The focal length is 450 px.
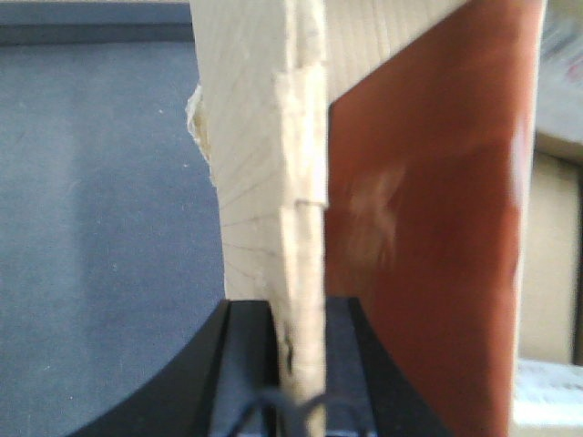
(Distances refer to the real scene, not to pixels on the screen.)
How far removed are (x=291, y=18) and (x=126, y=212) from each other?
56.7 centimetres

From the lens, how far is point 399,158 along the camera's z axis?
0.15 m

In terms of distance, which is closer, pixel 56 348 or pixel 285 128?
pixel 285 128

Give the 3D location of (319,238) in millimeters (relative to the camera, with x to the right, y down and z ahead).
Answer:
(7, 7, 82)

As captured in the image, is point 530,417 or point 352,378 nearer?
point 352,378

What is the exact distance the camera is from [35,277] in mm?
534

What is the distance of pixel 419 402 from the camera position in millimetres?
72

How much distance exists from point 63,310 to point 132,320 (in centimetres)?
7.8

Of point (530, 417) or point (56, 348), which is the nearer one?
point (530, 417)

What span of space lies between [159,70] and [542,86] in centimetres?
64.6

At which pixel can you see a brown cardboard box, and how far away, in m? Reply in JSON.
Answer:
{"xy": [265, 137], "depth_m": 0.096}

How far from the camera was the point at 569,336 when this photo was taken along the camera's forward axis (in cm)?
27.0

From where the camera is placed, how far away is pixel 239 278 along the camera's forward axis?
0.513 ft

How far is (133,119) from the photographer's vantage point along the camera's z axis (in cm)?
68.6

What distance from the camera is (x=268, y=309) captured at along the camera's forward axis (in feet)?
0.32

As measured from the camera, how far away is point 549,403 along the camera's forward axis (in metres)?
0.19

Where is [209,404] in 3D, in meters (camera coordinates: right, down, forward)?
(-0.012, 0.034, 0.074)

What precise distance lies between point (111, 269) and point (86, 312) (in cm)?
5.9
